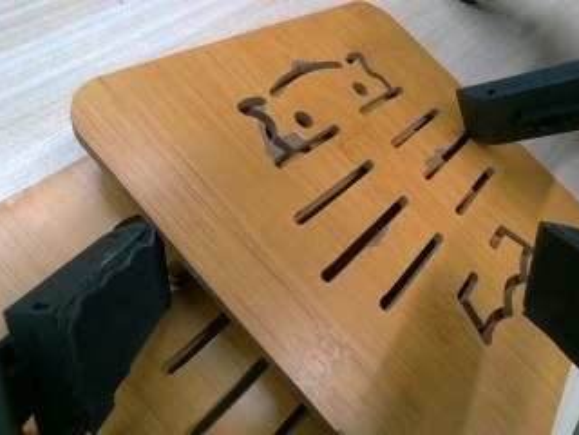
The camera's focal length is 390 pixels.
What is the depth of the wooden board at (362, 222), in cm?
10.8
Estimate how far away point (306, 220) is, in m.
0.104
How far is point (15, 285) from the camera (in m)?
0.091
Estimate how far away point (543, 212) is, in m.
0.144
